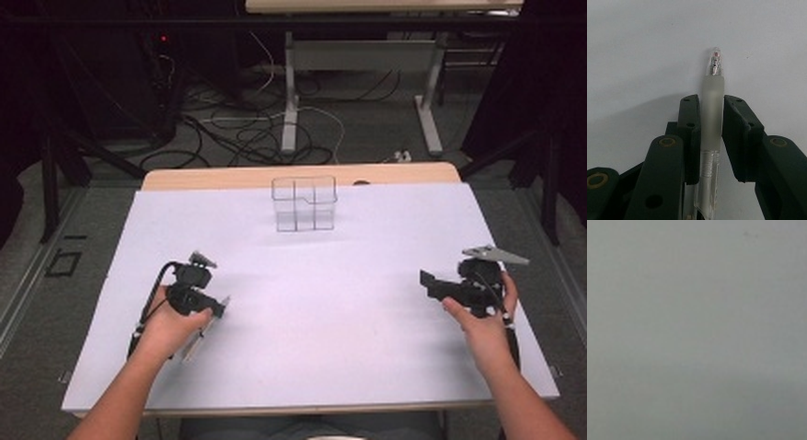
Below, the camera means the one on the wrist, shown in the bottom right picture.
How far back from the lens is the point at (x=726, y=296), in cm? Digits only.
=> 20.6
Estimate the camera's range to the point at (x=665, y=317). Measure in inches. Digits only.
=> 7.9
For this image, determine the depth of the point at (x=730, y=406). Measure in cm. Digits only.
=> 17.1
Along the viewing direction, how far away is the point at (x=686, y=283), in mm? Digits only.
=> 213
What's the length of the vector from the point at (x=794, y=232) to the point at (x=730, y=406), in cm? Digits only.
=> 11.1
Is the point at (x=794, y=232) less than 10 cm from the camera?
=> no
